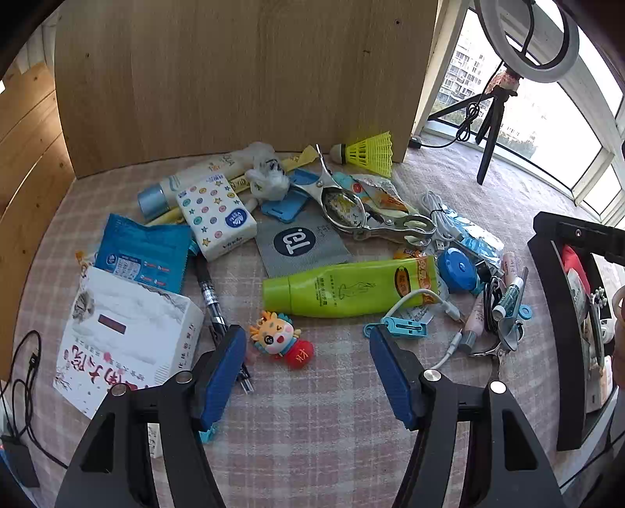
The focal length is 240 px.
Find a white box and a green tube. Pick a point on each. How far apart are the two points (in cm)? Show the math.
White box: at (125, 340), depth ≈ 12.4 cm
Green tube: at (347, 287), depth ≈ 18.4 cm
Difference in the image plane ≈ 16.0 cm
Depth difference = 18.4 - 12.4 = 6.0 cm
Total distance = √(difference in the image plane² + depth difference²) = √(16.0² + 6.0²) = 17.1 cm
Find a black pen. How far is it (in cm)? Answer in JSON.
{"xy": [211, 295], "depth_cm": 17.7}
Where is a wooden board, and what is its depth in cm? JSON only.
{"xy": [234, 78], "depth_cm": 20.5}
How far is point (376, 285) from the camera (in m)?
0.186
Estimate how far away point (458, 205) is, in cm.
28.2
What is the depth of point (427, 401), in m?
0.063
